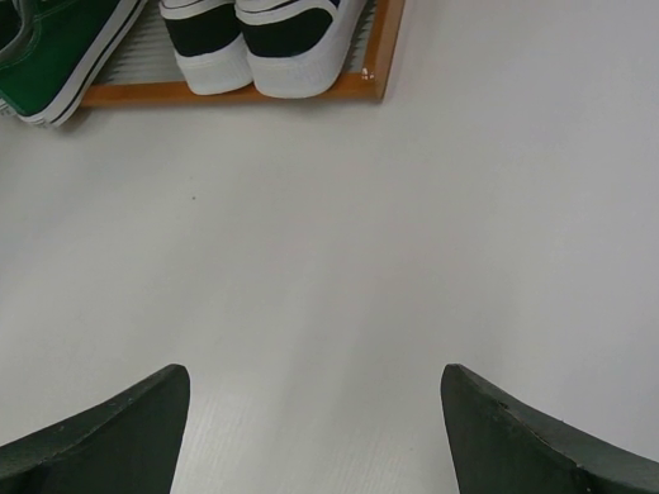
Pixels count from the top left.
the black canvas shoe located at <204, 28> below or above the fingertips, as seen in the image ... above
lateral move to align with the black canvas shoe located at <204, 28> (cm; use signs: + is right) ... -9.5
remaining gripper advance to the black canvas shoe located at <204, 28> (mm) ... 352
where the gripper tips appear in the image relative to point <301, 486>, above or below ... above
